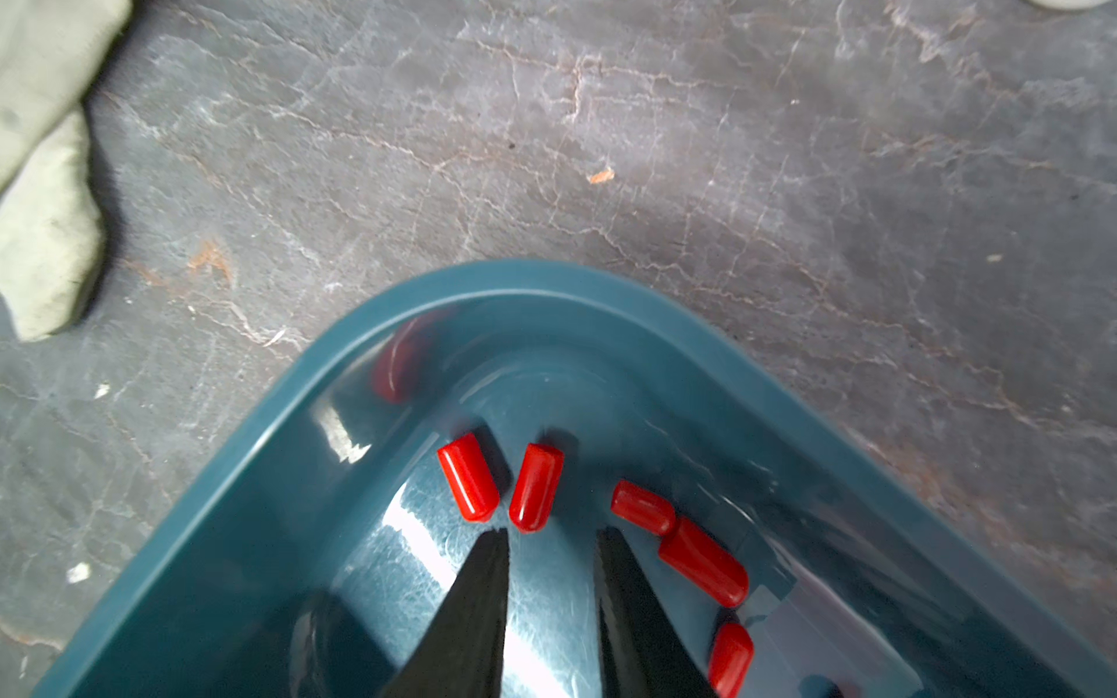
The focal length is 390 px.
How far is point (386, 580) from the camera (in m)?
0.12
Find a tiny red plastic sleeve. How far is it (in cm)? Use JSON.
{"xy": [692, 551], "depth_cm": 10.9}
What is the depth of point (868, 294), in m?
0.12
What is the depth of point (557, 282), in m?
0.06
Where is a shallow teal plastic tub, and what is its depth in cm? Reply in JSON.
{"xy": [219, 592], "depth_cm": 8.1}
